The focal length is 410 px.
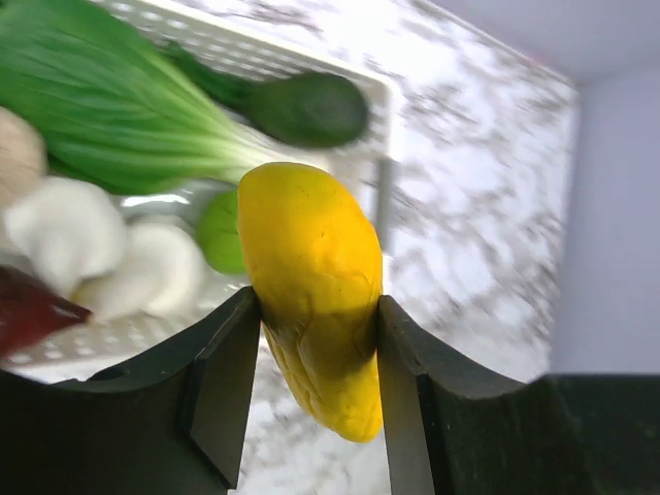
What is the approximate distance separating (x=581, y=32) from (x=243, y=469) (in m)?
0.654

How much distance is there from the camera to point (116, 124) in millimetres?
227

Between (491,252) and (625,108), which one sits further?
(625,108)

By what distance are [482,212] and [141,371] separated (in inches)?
20.94

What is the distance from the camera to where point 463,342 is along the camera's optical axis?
1.815ft

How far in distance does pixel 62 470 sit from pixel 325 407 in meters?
0.107

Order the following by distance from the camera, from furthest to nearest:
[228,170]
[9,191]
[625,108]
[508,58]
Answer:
[625,108]
[508,58]
[228,170]
[9,191]

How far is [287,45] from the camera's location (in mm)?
266

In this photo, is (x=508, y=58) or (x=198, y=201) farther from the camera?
(x=508, y=58)

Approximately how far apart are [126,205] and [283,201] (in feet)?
0.730

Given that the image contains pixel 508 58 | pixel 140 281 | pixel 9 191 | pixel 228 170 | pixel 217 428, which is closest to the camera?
pixel 217 428

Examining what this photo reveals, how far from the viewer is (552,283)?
2.231 ft

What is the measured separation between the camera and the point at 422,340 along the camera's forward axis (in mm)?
96

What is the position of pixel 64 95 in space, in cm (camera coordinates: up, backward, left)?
(8.2, -20.8, 14.0)

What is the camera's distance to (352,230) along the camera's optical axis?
12.3 cm

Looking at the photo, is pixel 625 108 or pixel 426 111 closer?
pixel 426 111

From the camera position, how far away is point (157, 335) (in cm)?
26.7

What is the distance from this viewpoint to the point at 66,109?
0.212m

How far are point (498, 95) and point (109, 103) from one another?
0.486m

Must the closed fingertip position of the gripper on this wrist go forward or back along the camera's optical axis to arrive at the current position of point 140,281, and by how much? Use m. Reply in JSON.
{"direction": "forward", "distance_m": 0.100}

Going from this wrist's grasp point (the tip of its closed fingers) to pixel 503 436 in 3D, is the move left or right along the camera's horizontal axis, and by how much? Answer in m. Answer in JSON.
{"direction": "right", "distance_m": 0.026}

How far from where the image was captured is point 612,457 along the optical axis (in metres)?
0.029

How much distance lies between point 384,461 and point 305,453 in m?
0.124

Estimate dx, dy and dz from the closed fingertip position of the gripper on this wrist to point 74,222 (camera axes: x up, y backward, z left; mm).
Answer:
(36, -76, 139)

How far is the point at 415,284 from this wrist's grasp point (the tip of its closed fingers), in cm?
35.1

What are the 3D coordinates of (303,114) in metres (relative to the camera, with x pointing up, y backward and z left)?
(0.098, -0.288, 0.021)

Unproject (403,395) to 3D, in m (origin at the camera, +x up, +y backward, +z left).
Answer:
(-0.031, -0.087, -0.015)
